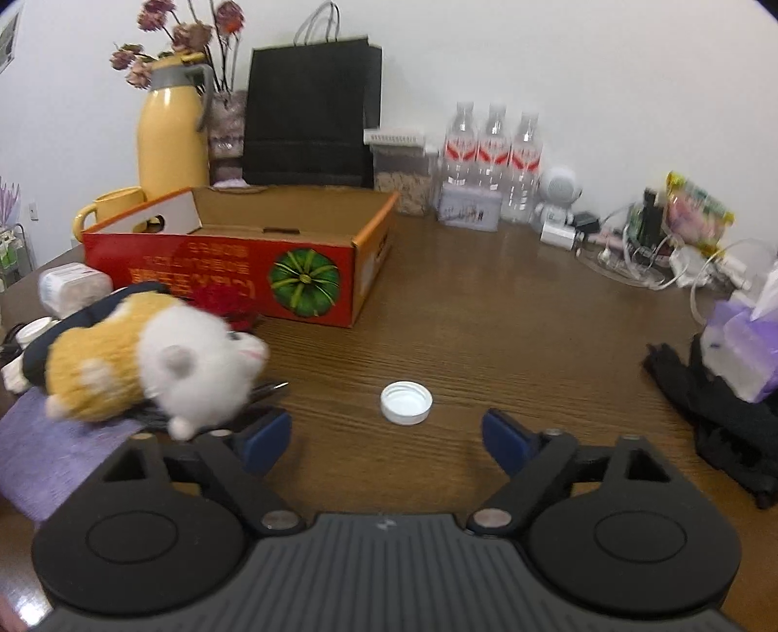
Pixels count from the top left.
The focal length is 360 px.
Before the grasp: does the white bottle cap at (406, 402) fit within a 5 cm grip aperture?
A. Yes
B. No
A
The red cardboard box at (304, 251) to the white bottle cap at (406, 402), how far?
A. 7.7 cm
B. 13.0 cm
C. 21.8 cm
B
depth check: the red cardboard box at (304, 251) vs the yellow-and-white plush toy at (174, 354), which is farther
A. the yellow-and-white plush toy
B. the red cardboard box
B
